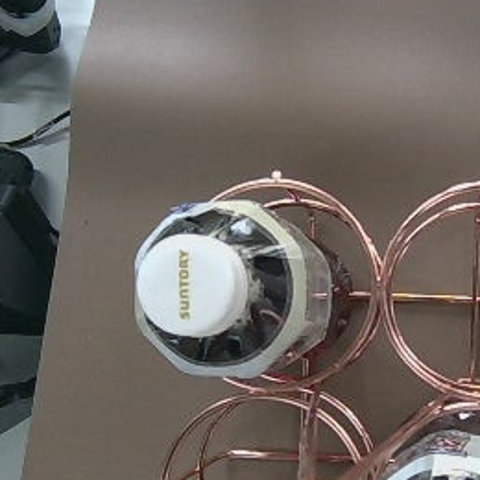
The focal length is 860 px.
the white cap at pixel <192, 277>, width
(Unit: millimeters)
33 millimetres
What distance is the white cap at pixel <192, 277> from the camera at in millimeters?
255 millimetres
